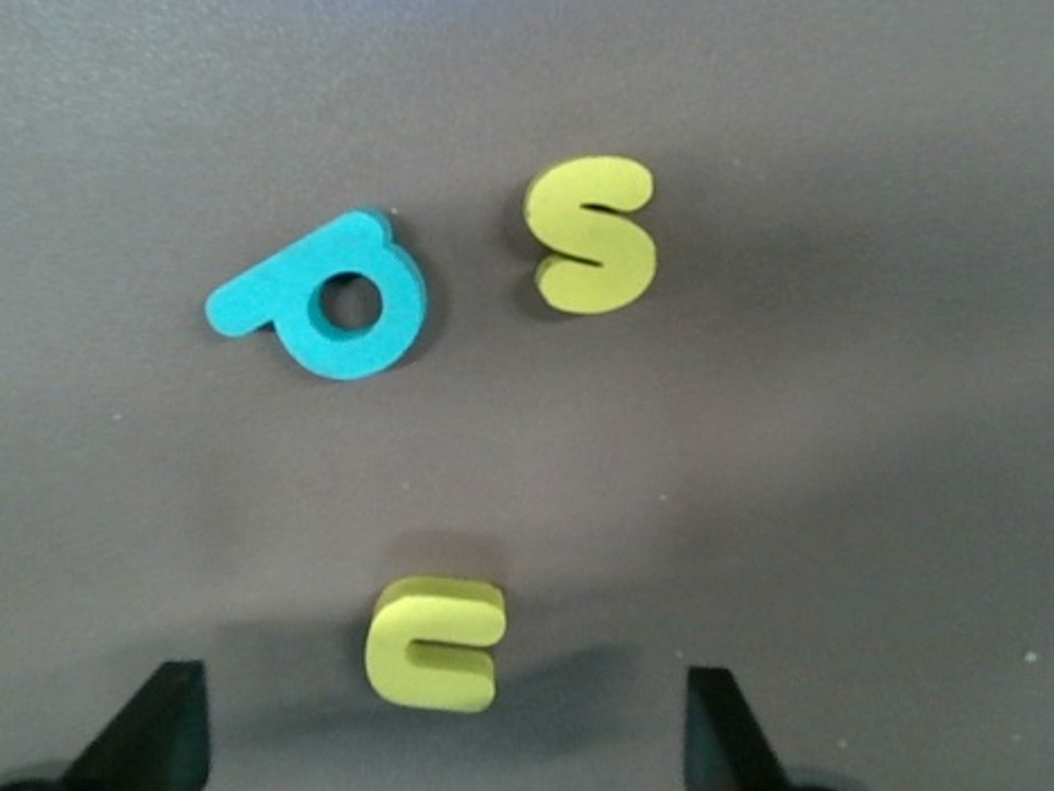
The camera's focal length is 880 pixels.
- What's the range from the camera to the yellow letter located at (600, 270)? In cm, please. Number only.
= 14.0
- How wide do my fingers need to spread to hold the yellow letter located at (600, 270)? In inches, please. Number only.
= 0.7
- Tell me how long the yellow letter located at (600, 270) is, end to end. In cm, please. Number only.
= 2.4
